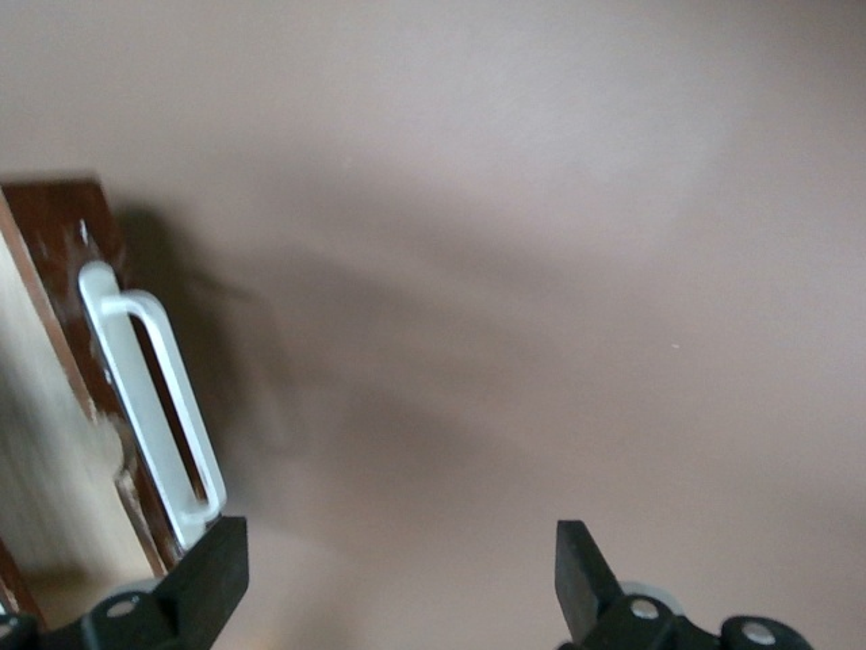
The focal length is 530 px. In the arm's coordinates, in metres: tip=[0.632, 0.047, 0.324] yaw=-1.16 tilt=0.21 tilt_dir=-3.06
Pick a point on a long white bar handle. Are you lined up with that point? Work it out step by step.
Long white bar handle: pixel (110, 305)
Going straight down, the gripper lands at: (445, 262)
Offset right in the image ≈ -0.210 m
Offset up in the image ≈ 0.006 m (measured parallel to the ground, though from here the point appears below the landing spot)
Image right, in the arm's axes = (cos(yaw), sin(yaw)) = (cos(-1.16), sin(-1.16)) = (0.399, -0.917)
Image up, in the arm's axes = (-sin(yaw), cos(yaw)) = (0.917, 0.399)
Move = offset right × image right + offset up × image up = -0.210 × (0.399, -0.917) + 0.006 × (0.917, 0.399) = (-0.078, 0.195) m
Goal = tip + move = (0.632, 0.047) + (-0.078, 0.195) = (0.554, 0.242) m
Length of the move = √((-0.078)² + 0.195²) = 0.210 m
Lined up (within 0.02 m)? 0.210 ≥ 0.02, so no
